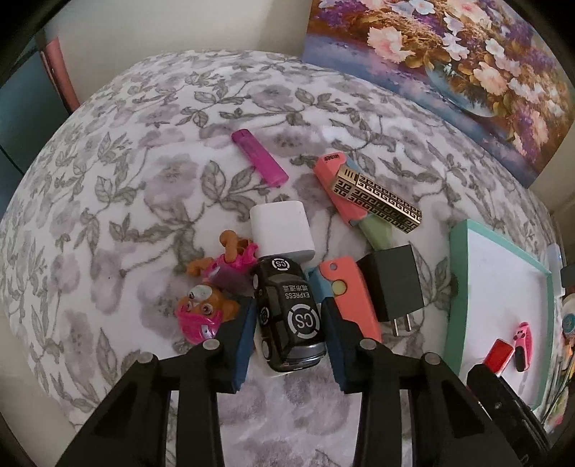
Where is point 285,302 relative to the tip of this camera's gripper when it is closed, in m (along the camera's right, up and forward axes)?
(-0.001, 0.006, -0.017)

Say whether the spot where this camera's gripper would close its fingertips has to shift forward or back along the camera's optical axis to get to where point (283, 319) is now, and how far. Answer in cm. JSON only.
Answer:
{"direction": "back", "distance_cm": 2.2}

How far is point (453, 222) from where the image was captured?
0.200 metres

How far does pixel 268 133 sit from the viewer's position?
0.223 m

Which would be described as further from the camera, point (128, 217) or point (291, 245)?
point (128, 217)

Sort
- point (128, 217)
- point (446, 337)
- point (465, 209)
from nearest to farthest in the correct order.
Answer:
point (446, 337) → point (128, 217) → point (465, 209)

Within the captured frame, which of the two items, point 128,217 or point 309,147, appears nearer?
point 128,217

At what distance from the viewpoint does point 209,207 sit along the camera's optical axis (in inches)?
7.29

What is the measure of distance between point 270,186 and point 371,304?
5.21 inches

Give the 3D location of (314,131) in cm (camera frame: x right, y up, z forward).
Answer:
(3.2, 13.3, 22.8)

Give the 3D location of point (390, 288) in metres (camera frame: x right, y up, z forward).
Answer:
(0.073, -0.029, 0.142)

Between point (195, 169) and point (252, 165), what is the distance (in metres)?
0.058

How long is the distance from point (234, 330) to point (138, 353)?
11.8 cm

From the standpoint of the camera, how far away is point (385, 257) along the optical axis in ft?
0.483

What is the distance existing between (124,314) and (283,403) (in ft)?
0.481

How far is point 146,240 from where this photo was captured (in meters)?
0.169

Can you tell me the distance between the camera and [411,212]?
0.157m

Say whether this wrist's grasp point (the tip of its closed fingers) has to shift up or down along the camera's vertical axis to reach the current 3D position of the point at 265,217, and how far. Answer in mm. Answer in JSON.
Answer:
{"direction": "up", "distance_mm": 56}

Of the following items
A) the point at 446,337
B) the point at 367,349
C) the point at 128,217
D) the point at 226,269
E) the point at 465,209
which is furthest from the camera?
the point at 465,209

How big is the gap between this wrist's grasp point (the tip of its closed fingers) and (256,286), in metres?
0.021

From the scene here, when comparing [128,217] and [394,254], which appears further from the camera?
[128,217]

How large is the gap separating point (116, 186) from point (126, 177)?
15mm

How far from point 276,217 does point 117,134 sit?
28.9 centimetres

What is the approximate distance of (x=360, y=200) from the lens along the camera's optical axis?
0.165m

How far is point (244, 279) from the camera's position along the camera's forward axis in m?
0.138

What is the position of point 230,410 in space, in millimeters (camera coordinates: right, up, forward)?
(-41, -120, 126)

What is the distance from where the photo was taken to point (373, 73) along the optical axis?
29.2 centimetres
